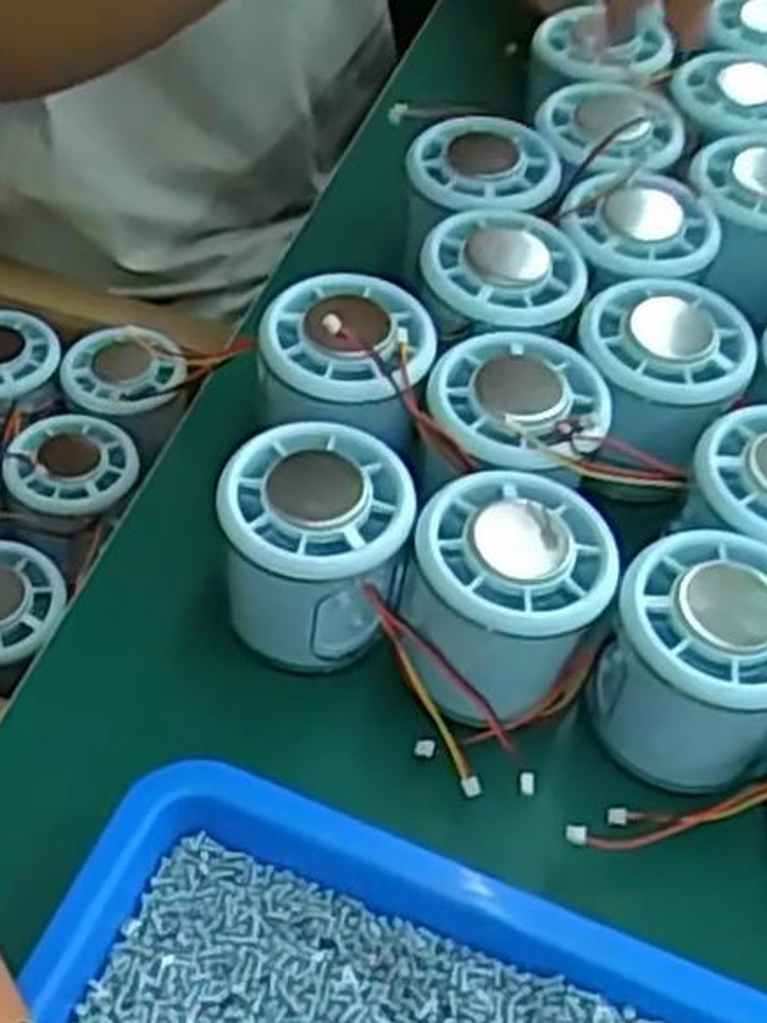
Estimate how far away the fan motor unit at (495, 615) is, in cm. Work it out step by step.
Endpoints: (504, 471), (504, 721)
Physical size: about 7.3 cm
Apparent size = 721 - 471 = 250 px
Focal length: about 1240 px
Depth = focal length * physical size / apparent size = 1240 * 7.3 / 250 = 36.2 cm
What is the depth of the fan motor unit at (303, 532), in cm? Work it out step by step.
Endpoints: (314, 421), (314, 673)
Physical size: about 7.7 cm
Apparent size = 673 - 421 = 252 px
Depth = focal length * physical size / apparent size = 1240 * 7.7 / 252 = 37.9 cm
